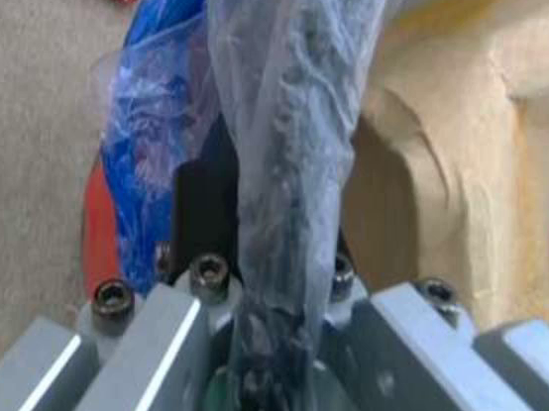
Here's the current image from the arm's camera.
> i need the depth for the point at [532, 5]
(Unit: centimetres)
11.2
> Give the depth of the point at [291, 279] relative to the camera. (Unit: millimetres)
94
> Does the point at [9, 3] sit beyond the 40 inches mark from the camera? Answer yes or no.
no
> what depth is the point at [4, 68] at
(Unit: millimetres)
399
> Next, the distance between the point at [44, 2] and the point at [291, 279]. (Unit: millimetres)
447
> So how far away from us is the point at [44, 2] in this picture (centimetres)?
44.1
